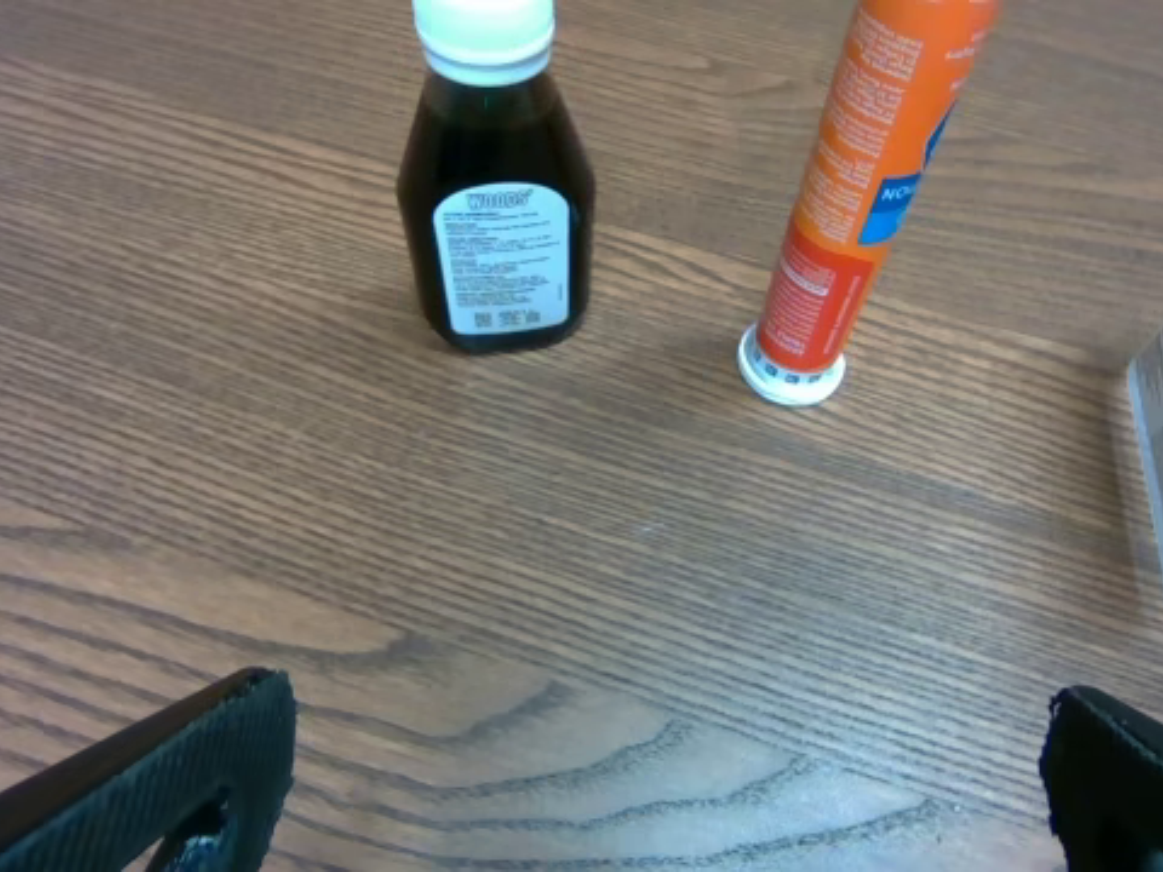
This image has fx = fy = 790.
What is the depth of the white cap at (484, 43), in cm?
16.9
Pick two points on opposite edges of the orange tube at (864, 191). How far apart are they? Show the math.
True size ≈ 2.6 cm
Opposite edges: (807, 167), (907, 210)
Apparent size = √((907 - 807)² + (210 - 167)²) = 109 px
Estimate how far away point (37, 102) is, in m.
0.288
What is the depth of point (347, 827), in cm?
17.1
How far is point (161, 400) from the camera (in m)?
0.224
